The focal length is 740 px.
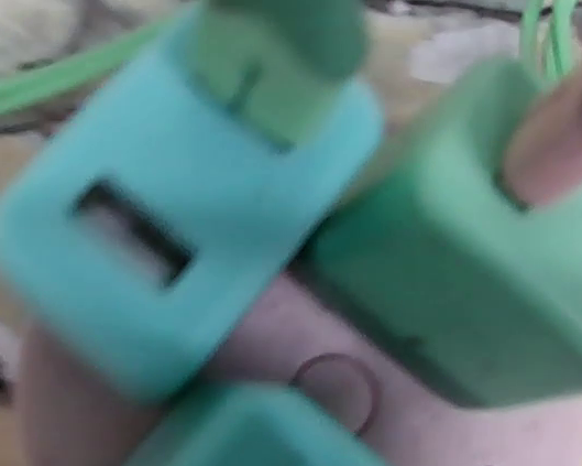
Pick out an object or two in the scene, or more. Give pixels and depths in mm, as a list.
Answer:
- green plugs [491, 263]: 75 mm

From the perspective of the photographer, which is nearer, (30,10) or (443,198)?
(443,198)

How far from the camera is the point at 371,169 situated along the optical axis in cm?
8.5

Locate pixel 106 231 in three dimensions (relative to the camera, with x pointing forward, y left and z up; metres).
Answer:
(0.076, 0.019, 0.000)

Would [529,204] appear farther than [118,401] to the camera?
No

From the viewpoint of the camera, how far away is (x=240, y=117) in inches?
3.09

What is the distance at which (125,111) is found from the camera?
0.077m

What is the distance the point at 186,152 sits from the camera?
78 mm

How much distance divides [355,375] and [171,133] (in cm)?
4.8

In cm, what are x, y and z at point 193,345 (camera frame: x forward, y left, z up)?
(7.7, 1.0, -1.2)

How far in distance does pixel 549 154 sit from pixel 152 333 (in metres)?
0.044

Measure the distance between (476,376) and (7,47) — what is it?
0.376 feet

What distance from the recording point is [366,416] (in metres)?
0.108

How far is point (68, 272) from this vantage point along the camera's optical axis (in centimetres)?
7.4

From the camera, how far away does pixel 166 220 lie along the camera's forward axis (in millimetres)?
77

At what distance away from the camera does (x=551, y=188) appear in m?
0.072
